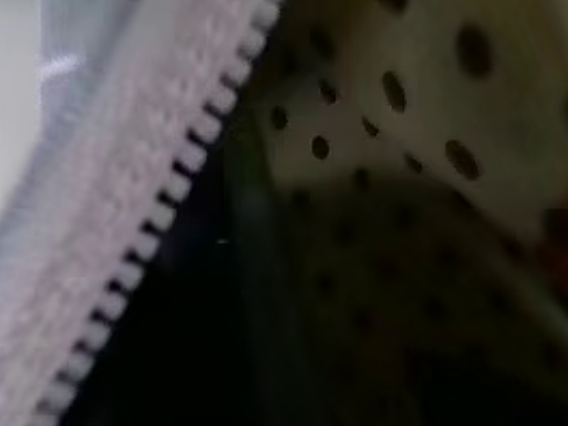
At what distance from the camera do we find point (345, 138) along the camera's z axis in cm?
8.9

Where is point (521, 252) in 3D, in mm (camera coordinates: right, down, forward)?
(21, 4, 77)

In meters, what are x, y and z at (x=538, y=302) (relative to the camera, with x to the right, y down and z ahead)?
(0.023, 0.008, 0.078)

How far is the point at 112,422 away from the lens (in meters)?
0.07

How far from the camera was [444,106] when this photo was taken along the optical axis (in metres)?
0.07

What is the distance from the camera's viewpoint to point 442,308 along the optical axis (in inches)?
3.42

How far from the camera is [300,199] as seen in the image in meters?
0.10

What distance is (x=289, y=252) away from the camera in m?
0.09

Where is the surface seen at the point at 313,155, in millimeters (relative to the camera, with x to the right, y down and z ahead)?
(3, -6, 93)

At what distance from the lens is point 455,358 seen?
86 mm

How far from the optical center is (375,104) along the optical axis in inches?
3.21

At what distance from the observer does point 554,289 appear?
0.08m

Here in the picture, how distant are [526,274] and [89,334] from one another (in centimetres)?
4.2
